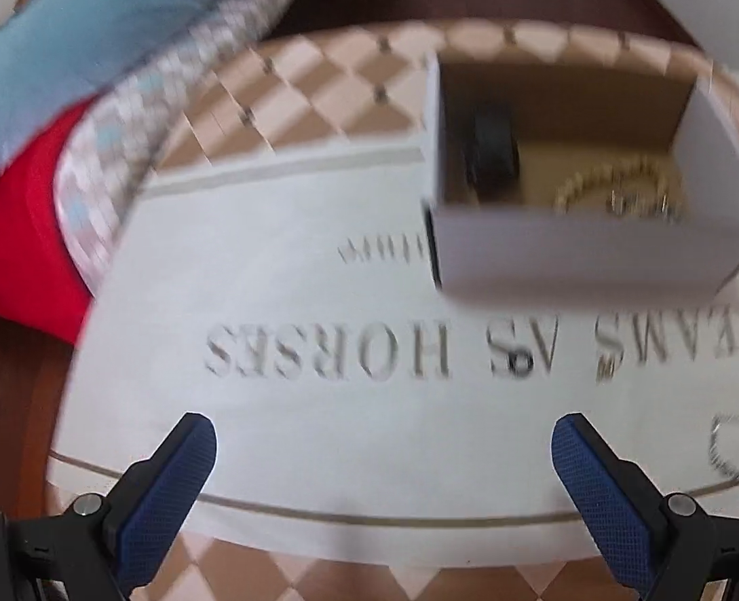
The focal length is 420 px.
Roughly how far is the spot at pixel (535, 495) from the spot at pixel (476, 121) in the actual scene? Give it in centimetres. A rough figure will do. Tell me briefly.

Going straight from the spot at pixel (535, 495) to the spot at pixel (476, 121) covers 19 cm.

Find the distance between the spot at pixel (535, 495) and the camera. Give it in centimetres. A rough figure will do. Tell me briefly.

The spot at pixel (535, 495) sits 17 cm from the camera.

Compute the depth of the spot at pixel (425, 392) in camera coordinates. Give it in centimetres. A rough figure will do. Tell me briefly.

Seen from the camera, the spot at pixel (425, 392) lies at a depth of 20 cm.

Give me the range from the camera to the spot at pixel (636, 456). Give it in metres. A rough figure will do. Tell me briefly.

The spot at pixel (636, 456) sits 0.16 m from the camera.

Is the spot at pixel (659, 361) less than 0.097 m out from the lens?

no

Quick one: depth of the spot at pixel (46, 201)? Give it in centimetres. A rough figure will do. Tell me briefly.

Relative to the camera, the spot at pixel (46, 201) sits at a depth of 32 cm.

